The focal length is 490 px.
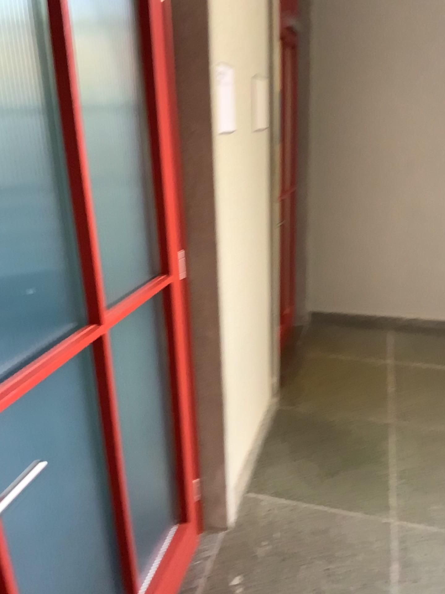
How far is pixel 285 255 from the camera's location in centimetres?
345

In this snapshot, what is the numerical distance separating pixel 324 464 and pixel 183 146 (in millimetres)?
1610

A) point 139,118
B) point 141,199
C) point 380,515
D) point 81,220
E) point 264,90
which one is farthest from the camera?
point 264,90

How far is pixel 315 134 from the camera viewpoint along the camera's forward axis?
362 centimetres

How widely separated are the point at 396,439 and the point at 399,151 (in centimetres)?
205

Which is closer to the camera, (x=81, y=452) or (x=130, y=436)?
(x=81, y=452)

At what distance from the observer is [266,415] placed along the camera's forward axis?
8.93 feet

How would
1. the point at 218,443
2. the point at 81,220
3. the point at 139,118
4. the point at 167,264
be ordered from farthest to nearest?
the point at 218,443, the point at 167,264, the point at 139,118, the point at 81,220

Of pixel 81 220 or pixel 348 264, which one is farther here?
pixel 348 264

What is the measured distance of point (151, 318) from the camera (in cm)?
164

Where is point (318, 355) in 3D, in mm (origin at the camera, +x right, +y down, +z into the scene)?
(669, 409, 3463)

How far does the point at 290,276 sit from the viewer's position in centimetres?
362

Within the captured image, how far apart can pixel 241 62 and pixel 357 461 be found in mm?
1836

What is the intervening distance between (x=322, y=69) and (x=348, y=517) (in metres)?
2.90

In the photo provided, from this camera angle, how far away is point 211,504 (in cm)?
194

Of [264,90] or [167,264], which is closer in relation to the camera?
[167,264]

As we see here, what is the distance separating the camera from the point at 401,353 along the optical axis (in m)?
3.43

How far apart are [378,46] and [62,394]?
327cm

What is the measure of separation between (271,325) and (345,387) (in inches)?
24.8

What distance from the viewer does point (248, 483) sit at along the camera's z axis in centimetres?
223

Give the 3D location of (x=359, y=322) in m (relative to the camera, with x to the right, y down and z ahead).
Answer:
(1.09, 0.20, 3.92)

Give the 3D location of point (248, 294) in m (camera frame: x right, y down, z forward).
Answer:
(0.12, -0.01, 2.23)

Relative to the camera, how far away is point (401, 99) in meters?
3.39
